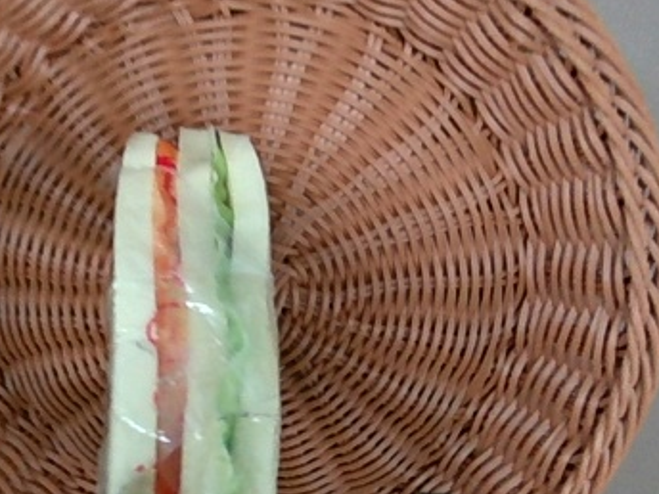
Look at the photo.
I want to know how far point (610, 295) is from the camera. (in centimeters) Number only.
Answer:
26
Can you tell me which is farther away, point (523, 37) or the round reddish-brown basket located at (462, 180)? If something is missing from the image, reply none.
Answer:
round reddish-brown basket located at (462, 180)
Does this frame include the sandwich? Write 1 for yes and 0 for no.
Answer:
1
